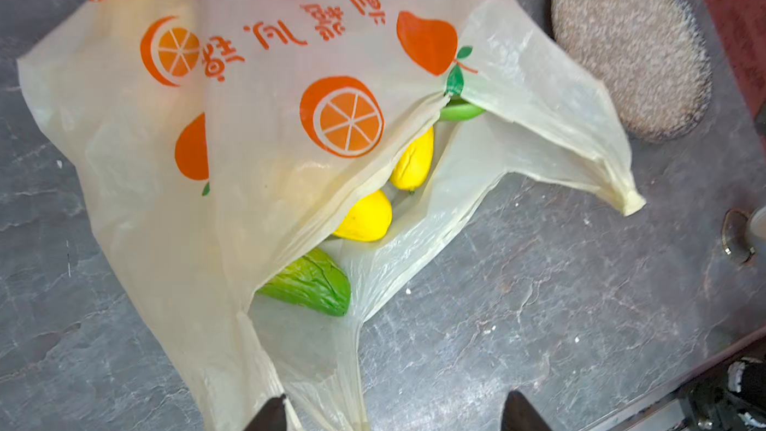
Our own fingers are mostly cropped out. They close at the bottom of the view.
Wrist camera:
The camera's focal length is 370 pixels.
camera depth of the plastic bag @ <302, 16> (centimeters)	24.4
Vertical direction from the tool axis to the plastic bag in wrist view	up
the yellow fruit @ <364, 225> along-axis offset from the jaw tips (centimeters)	19.7
the plastic bag lateral side relative to the gripper	left
